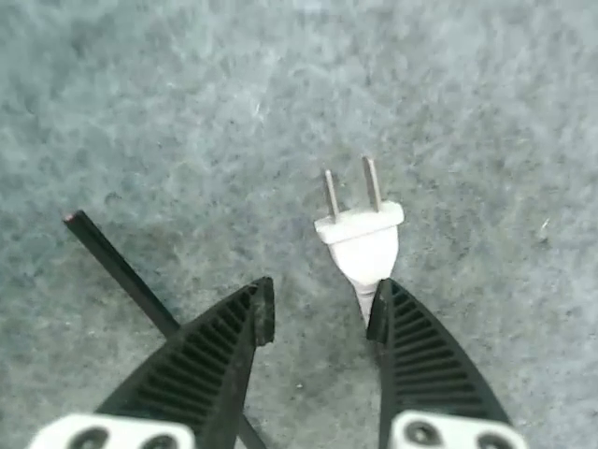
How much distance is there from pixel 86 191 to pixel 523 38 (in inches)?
5.05

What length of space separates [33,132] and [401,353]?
0.106m

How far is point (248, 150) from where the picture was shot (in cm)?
11.7

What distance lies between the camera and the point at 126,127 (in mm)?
111

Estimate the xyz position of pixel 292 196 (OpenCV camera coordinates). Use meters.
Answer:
(-0.005, -0.008, 0.122)

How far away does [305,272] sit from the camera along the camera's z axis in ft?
0.423

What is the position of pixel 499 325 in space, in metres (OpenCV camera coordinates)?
(0.065, 0.035, 0.145)

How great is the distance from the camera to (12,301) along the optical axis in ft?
0.389

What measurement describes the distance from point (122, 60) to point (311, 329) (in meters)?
0.093

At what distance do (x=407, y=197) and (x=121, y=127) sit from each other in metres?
0.082

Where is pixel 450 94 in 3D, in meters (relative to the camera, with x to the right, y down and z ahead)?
(0.041, -0.037, 0.121)

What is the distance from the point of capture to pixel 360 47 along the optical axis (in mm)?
114

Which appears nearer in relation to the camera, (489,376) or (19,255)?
(19,255)

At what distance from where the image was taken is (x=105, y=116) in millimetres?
109

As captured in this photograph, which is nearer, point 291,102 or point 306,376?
point 291,102

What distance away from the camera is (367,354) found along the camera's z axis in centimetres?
14.0

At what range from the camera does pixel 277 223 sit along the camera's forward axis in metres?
0.123

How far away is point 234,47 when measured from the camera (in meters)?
0.109

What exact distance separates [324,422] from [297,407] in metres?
0.012
